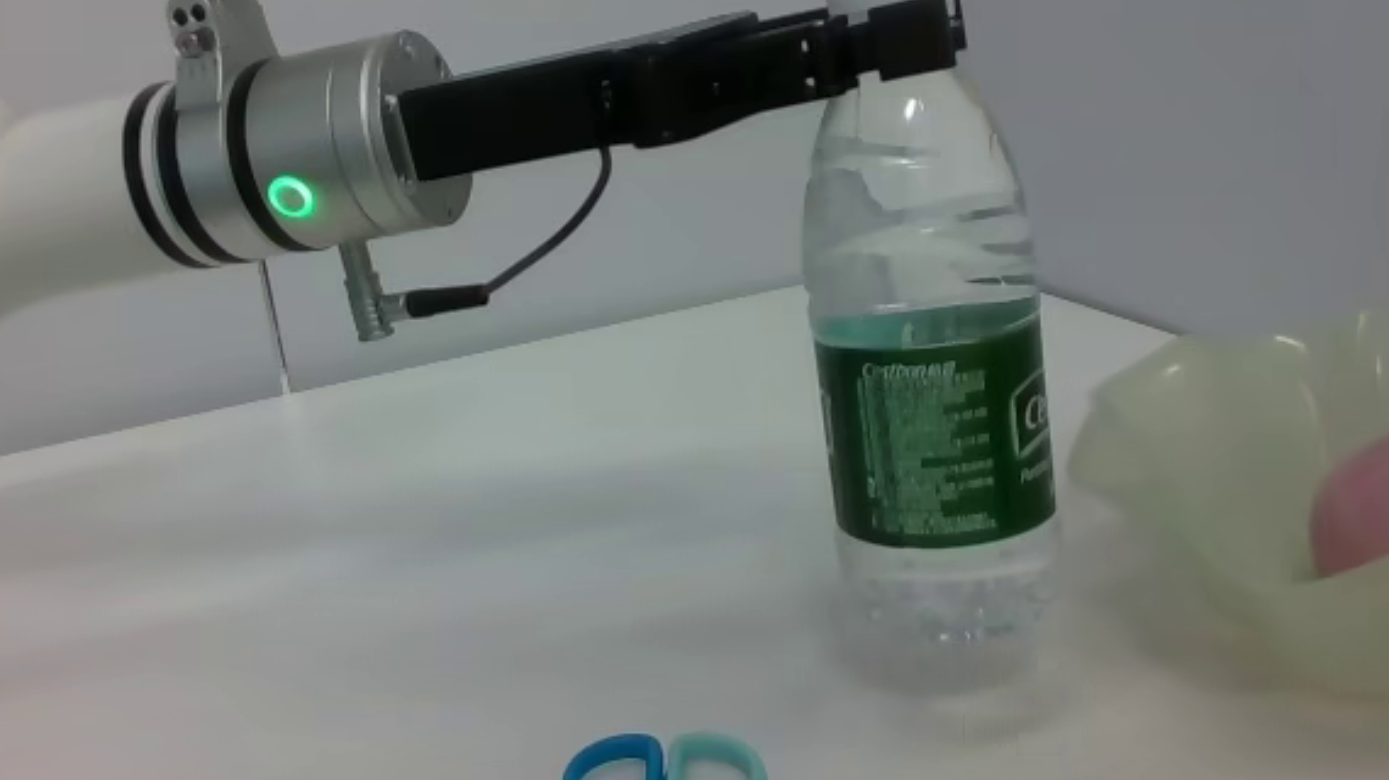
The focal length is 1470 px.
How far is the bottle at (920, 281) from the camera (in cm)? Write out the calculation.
Real size: about 15.8 cm
Edge pixels: (903, 78), (951, 644)
Size in pixels = sqrt((951 - 903)^2 + (644 - 78)^2) = 568 px
Distance from the camera = focal length * real size / size in pixels = 1470 * 15.8 / 568 = 40.9 cm
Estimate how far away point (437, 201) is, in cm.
42.3
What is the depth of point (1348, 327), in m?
0.520
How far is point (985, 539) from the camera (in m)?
0.399
